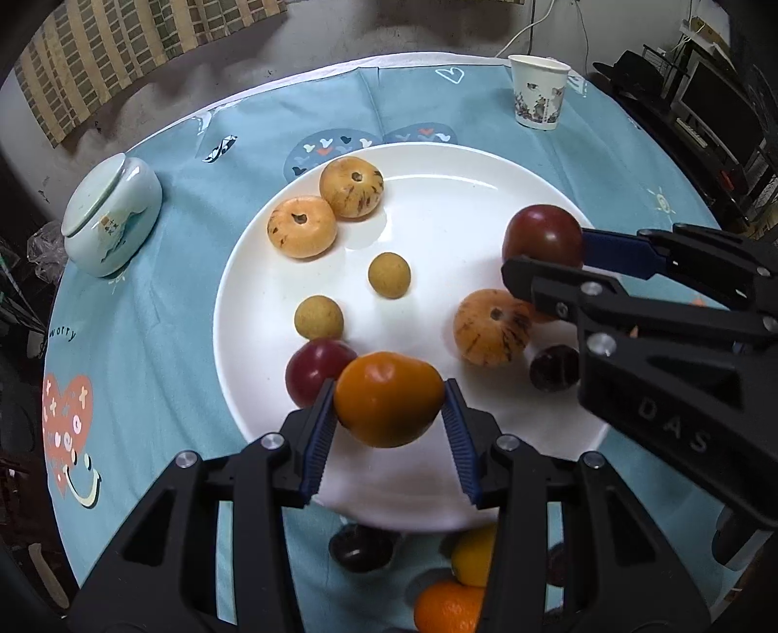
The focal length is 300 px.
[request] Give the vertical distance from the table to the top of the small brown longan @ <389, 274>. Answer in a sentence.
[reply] It reaches 22 mm.
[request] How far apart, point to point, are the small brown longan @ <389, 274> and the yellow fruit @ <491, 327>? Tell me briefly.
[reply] 65 mm or so.
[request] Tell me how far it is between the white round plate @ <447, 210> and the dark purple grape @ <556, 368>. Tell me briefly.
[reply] Around 135 mm, point to point.
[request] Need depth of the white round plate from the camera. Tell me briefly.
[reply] Roughly 209 mm.
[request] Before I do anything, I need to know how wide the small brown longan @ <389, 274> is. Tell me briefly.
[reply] 27 mm
